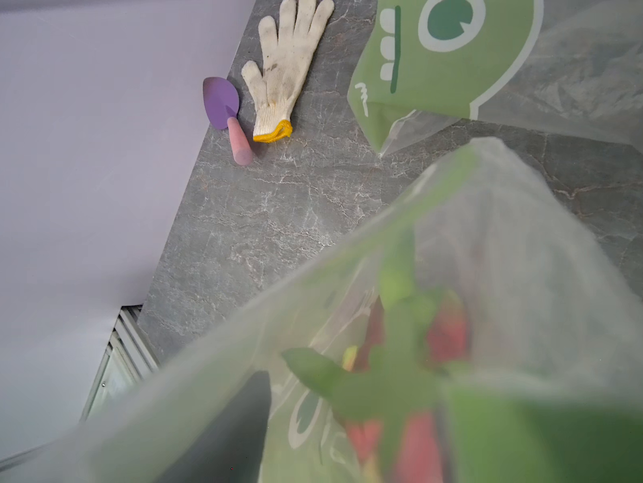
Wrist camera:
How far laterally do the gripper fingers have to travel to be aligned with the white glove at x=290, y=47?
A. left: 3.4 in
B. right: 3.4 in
A.
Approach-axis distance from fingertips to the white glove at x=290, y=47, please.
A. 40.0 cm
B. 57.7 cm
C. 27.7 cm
A.
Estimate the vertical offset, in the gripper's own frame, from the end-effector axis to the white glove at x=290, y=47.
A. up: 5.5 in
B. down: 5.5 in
A.
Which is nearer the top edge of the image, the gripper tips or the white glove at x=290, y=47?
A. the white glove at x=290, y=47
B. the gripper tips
A.
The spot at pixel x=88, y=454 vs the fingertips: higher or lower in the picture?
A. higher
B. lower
B.
